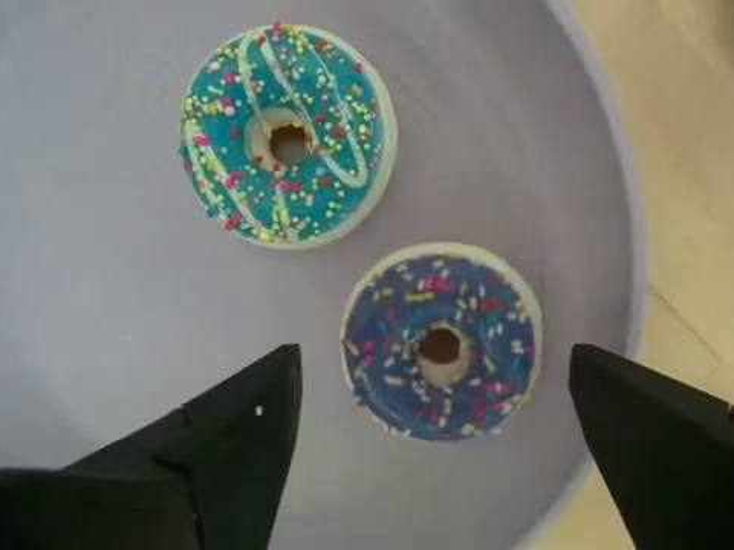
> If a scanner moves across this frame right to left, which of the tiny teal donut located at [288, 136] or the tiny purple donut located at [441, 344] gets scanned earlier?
the tiny purple donut
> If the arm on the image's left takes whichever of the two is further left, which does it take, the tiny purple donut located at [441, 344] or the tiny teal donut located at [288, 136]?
the tiny teal donut
